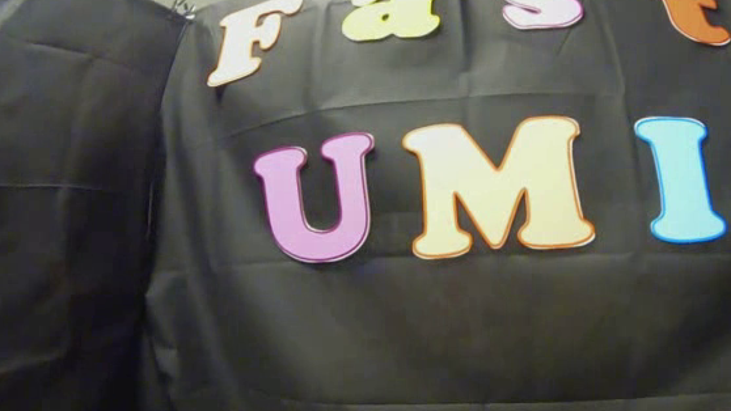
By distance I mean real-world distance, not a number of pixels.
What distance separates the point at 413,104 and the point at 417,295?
18.33 inches

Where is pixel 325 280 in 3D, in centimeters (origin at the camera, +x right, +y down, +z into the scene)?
(-8.5, 17.9, 91.2)

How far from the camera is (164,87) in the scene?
1.11 m

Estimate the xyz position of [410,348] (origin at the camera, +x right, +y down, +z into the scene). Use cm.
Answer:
(9.1, 33.0, 83.3)

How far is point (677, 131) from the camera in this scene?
0.72 meters

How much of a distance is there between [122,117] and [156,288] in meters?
0.52

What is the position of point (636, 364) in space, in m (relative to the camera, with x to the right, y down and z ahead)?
(0.542, 0.326, 0.681)

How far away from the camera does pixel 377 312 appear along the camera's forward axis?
86.6 centimetres

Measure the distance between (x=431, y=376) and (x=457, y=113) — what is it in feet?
2.07

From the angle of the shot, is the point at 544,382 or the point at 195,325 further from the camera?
the point at 195,325

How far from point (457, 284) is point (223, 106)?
782mm

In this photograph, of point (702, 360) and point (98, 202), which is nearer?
point (702, 360)

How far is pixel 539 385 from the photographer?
0.74 meters

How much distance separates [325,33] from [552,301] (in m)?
0.90

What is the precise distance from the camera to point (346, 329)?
88.2cm

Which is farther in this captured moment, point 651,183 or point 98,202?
point 98,202

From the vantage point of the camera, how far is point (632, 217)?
726 millimetres

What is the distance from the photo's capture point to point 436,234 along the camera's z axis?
2.789ft

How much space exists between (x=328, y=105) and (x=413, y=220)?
369 millimetres

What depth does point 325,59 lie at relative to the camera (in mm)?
1010

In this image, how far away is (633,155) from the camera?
2.450ft
